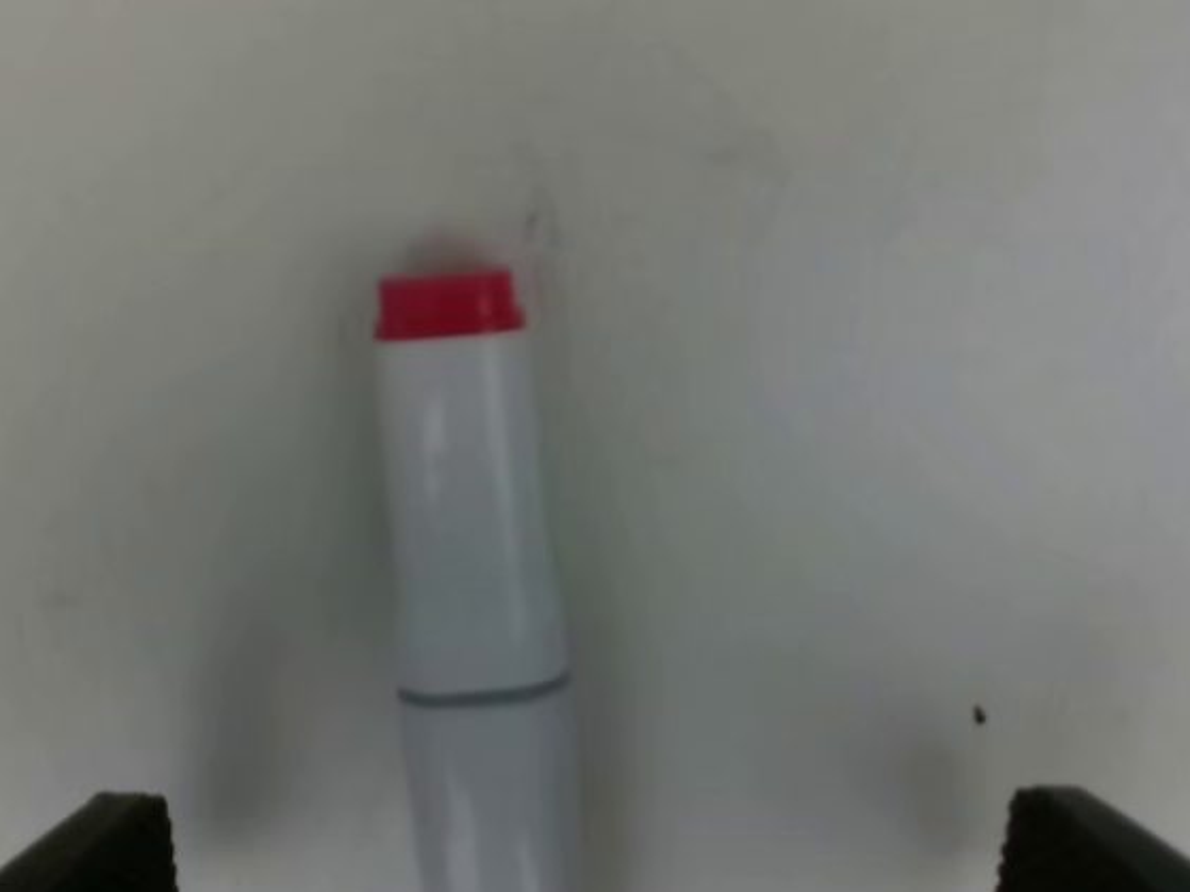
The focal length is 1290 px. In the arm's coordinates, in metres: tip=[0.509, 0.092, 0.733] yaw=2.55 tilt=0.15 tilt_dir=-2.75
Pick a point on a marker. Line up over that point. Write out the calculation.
Marker: at (480, 703)
Where the gripper would land: (584, 804)
Gap right in the picture ≈ -0.010 m
Gap up in the picture ≈ 0.013 m
Picture right, in the arm's axes = (cos(yaw), sin(yaw)) = (cos(2.55), sin(2.55)) = (-0.830, 0.558)
Picture up, in the arm's axes = (-sin(yaw), cos(yaw)) = (-0.558, -0.830)
Move = gap right × picture right + gap up × picture up = -0.010 × (-0.830, 0.558) + 0.013 × (-0.558, -0.830) = (0.001, -0.016) m
Goal = tip + move = (0.509, 0.092) + (0.001, -0.016) = (0.510, 0.076) m
Length of the move = √(0.001² + (-0.016)²) = 0.016 m
Lined up before moving (within 0.02 m)? 0.016 < 0.02, so yes
